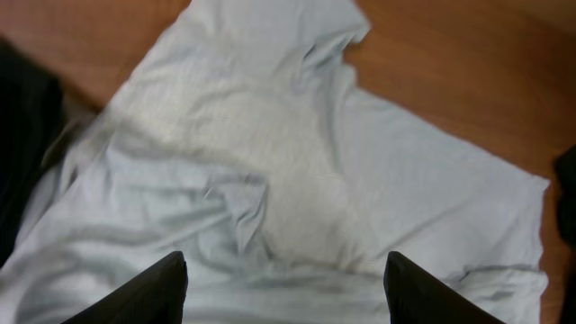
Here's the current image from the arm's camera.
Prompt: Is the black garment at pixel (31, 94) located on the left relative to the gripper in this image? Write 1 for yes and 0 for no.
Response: 1

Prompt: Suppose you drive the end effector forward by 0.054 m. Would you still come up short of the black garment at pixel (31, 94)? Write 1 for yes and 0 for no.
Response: 1

